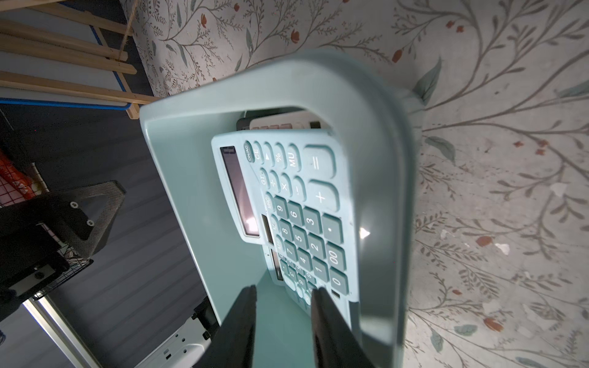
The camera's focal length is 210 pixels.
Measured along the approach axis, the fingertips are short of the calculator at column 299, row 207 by 7.2 centimeters.
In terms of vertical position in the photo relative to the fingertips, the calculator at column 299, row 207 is further up.
